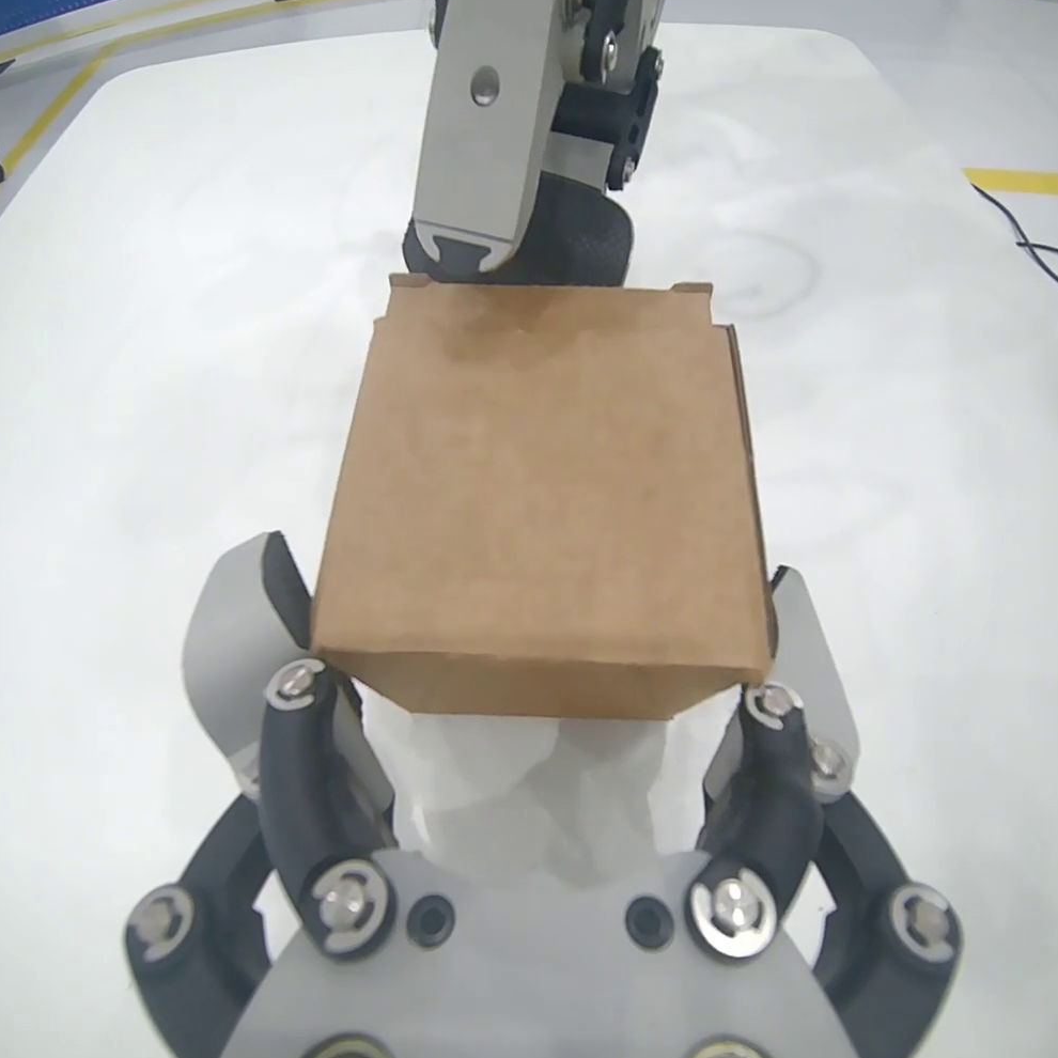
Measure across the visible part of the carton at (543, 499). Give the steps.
True size: about 8.0 cm
Endpoints: (335, 494), (758, 506)
Apparent size = sqrt((758 - 335)^2 + (506 - 494)^2) = 423 px
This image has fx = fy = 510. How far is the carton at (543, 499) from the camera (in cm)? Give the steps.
Distance = focal length * true size / apparent size = 510 * 8.0 / 423 = 9.6 cm
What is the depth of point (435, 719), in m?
0.159
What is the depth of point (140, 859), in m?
0.141
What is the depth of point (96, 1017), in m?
0.123
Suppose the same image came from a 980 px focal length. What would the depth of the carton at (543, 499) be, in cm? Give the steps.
Distance = focal length * true size / apparent size = 980 * 8.0 / 423 = 18.5 cm
